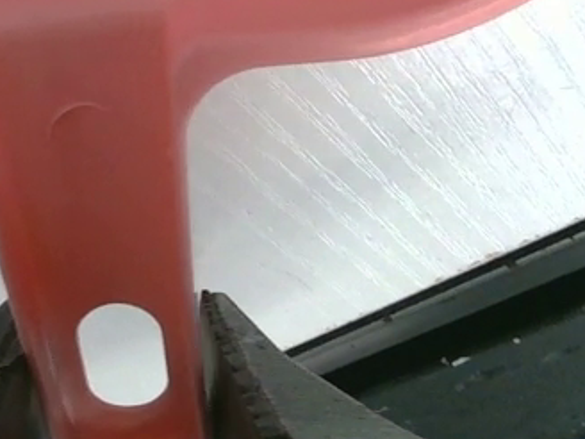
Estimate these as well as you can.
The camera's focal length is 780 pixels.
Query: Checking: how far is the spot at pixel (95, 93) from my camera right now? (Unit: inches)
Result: 3.5 in
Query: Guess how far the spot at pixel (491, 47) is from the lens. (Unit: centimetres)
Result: 13.0 cm
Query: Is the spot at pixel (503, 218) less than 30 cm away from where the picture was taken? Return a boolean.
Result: True
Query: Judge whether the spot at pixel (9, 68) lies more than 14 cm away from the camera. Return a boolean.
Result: False
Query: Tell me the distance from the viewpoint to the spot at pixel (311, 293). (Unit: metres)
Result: 0.173 m
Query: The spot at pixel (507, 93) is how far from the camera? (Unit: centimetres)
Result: 13.8 cm
